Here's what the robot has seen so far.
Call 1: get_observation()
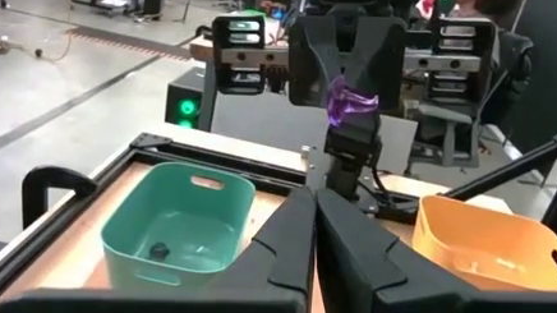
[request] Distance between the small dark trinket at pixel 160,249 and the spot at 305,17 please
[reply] ~0.37 m
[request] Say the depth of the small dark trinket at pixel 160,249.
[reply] ~0.53 m
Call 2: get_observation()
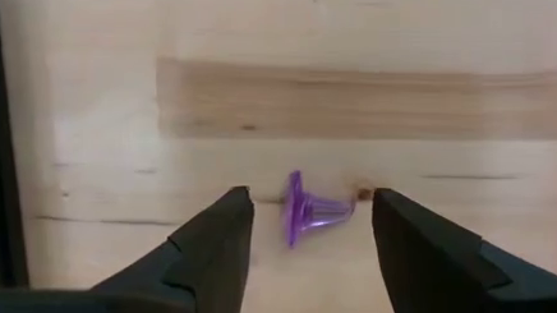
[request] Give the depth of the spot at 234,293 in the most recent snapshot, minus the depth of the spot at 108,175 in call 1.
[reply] -0.56 m
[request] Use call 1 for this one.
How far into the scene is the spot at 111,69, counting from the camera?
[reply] ~3.80 m
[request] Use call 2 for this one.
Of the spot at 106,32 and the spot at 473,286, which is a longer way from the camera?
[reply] the spot at 106,32
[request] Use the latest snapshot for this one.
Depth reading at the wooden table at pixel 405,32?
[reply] ~0.12 m
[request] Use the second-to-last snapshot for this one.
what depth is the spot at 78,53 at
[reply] ~4.05 m
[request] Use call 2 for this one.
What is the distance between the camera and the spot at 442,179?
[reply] ~0.13 m
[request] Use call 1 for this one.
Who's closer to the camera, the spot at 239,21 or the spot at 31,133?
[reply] the spot at 239,21
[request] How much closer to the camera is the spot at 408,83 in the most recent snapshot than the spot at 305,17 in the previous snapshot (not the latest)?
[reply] 0.14 m
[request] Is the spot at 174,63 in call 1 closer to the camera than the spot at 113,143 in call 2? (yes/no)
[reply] no
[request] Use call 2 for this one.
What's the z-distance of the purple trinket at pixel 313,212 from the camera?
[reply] ~0.13 m
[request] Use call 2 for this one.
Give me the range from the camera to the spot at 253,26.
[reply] ~0.12 m
